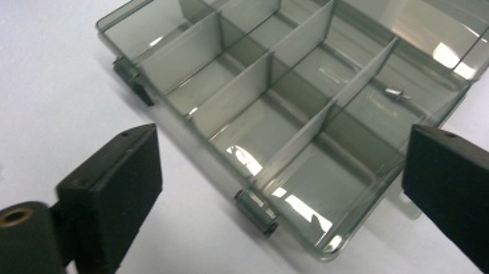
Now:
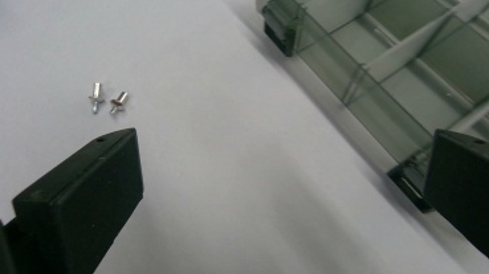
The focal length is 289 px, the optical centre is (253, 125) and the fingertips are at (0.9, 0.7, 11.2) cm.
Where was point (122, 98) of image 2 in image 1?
out of view
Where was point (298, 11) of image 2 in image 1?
[136, 70]
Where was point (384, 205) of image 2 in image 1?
[239, 234]
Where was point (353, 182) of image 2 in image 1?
[210, 216]
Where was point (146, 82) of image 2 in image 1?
[17, 150]
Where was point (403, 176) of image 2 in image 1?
[240, 201]
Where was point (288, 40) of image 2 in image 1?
[140, 94]
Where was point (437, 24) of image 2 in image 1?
[262, 64]
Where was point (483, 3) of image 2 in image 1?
[313, 34]
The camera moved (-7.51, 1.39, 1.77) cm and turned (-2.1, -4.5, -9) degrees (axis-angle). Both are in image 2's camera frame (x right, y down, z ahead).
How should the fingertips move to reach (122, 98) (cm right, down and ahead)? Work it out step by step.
Match in image 1: out of view, so can't triangulate
Estimated depth ≈ 18.1 cm
Right of the camera = (x - centre x) * depth / focal length = (122 - 253) * 18.1 / 289 = -8.2 cm
Down from the camera = (y - centre y) * depth / focal length = (98 - 125) * 18.1 / 289 = -1.7 cm
From the fingertips = (right, down, depth) - fingertips = (-8.2, -1.7, 18.1) - (0.9, 0.7, 11.2) = (-9.1, -2.4, 6.9) cm
If I closed now, would that point be between the fingertips? no
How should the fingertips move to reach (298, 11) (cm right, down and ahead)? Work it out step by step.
Match in image 1: (136, 70)
Lens distortion: small
Without the rotation = (136, 70) rotated by (2.1, 4.5, 9) degrees = (171, 45)
Parallax in x = 171 - 298 = -127 px
Pixels from centre = 171 - 253 = -82 px
Depth = (focal length * move right - pixels from centre * move ahead) / parallax = (289 * (-7.51) - (-82) * 1.77) / (-127) = (-2170.39 - (-145.14)) / (-127) = -2025.25 / (-127) = 15.9 cm
Right of the camera = (x - centre x) * depth / focal length = (298 - 253) * 15.9 / 289 = 2.5 cm
Down from the camera = (y - centre y) * depth / focal length = (11 - 125) * 15.9 / 289 = -6.3 cm
From the fingertips = (right, down, depth) - fingertips = (2.5, -6.3, 15.9) - (0.9, 0.7, 11.2) = (1.6, -7.0, 4.7) cm
If I closed now, would that point be between the fingertips? no
